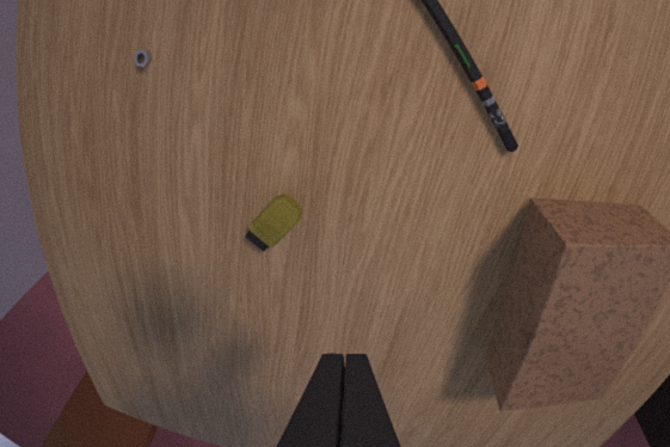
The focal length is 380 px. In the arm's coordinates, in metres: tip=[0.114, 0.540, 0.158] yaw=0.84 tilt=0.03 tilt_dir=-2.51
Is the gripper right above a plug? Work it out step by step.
Plug: pixel (274, 221)
Going straight down, the gripper lands at: (363, 195)
Error right in the picture ≈ -0.052 m
Error up in the picture ≈ -0.012 m
Picture right, in the arm's axes = (cos(yaw), sin(yaw)) = (cos(0.84), sin(0.84)) = (0.667, 0.745)
Picture up, in the arm's axes = (-sin(yaw), cos(yaw)) = (-0.745, 0.667)
Move = error right × picture right + error up × picture up = -0.052 × (0.667, 0.745) + (-0.012) × (-0.745, 0.667) = (-0.026, -0.047) m
Goal = tip + move = (0.114, 0.540) + (-0.026, -0.047) = (0.088, 0.493) m
Length of the move = √((-0.026)² + (-0.047)²) = 0.054 m
Lined up (within 0.02 m)? 0.054 ≥ 0.02, so no
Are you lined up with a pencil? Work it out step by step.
Pencil: pixel (458, 49)
Going straight down, the gripper lands at: (363, 195)
Error right in the picture ≈ 0.050 m
Error up in the picture ≈ 0.084 m
Picture right, in the arm's axes = (cos(yaw), sin(yaw)) = (cos(0.84), sin(0.84)) = (0.667, 0.745)
Picture up, in the arm's axes = (-sin(yaw), cos(yaw)) = (-0.745, 0.667)
Move = error right × picture right + error up × picture up = 0.050 × (0.667, 0.745) + 0.084 × (-0.745, 0.667) = (-0.029, 0.093) m
Goal = tip + move = (0.114, 0.540) + (-0.029, 0.093) = (0.085, 0.633) m
Length of the move = √((-0.029)² + 0.093²) = 0.097 m
Lined up (within 0.02 m)? 0.097 ≥ 0.02, so no
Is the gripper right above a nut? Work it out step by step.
Nut: pixel (139, 57)
Going straight down, the gripper lands at: (363, 195)
Error right in the picture ≈ -0.130 m
Error up in the picture ≈ 0.091 m
Picture right, in the arm's axes = (cos(yaw), sin(yaw)) = (cos(0.84), sin(0.84)) = (0.667, 0.745)
Picture up, in the arm's axes = (-sin(yaw), cos(yaw)) = (-0.745, 0.667)
Move = error right × picture right + error up × picture up = -0.130 × (0.667, 0.745) + 0.091 × (-0.745, 0.667) = (-0.155, -0.036) m
Goal = tip + move = (0.114, 0.540) + (-0.155, -0.036) = (-0.041, 0.504) m
Length of the move = √((-0.155)² + (-0.036)²) = 0.159 m
Lined up (within 0.02 m)? 0.159 ≥ 0.02, so no
